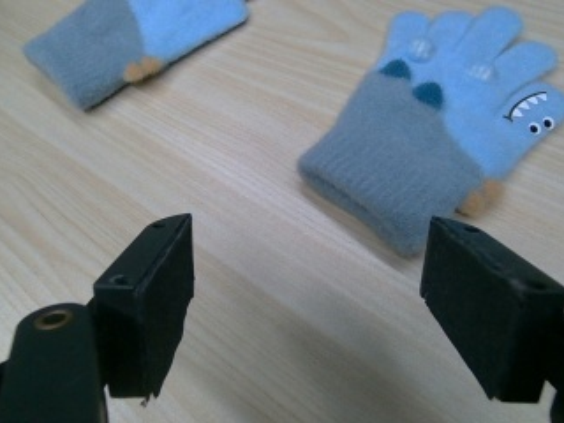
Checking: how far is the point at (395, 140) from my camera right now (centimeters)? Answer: 14.9 centimeters
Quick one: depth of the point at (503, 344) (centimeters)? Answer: 6.9 centimeters
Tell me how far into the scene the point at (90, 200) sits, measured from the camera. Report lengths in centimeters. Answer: 16.5 centimeters
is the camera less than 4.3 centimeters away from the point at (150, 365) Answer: no
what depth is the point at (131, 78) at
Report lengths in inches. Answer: 7.3 inches
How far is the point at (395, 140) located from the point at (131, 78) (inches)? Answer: 5.1 inches
